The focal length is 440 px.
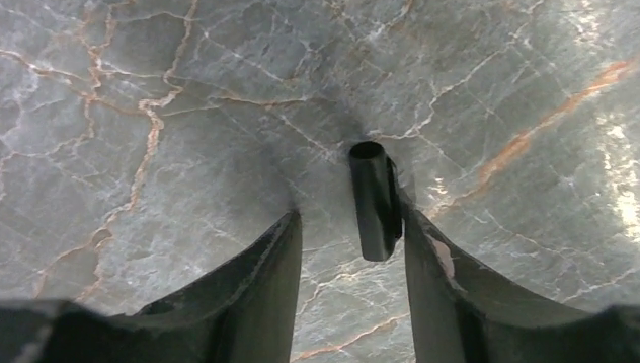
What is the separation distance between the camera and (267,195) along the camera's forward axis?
0.146 meters

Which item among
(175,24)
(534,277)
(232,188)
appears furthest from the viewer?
(534,277)

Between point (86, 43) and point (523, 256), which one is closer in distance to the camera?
point (86, 43)

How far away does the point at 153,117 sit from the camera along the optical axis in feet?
0.425

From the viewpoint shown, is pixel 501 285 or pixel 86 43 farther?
pixel 86 43

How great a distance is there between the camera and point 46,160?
0.141 metres

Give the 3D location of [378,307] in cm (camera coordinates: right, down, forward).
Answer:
(2.4, 5.2, 18.2)

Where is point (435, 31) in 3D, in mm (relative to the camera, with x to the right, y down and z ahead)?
(30, -39, 110)

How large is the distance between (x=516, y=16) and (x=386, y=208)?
0.222 ft

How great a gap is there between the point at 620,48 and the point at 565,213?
6.0cm

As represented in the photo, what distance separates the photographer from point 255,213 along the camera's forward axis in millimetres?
152

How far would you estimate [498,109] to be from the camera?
123 millimetres

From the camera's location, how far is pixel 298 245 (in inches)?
5.53

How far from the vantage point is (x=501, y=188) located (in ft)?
0.462

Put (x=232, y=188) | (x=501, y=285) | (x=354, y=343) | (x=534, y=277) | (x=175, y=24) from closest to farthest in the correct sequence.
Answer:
(x=501, y=285), (x=175, y=24), (x=232, y=188), (x=534, y=277), (x=354, y=343)

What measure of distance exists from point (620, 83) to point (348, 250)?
0.334 feet

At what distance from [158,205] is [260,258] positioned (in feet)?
0.206

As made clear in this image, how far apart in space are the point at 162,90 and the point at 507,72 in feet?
0.314

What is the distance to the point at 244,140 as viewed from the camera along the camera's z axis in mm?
133

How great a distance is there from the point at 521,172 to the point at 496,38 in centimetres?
4.8

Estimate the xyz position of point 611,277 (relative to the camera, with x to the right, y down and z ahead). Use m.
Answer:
(0.117, 0.039, 0.167)

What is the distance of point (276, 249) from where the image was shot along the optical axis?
0.109m
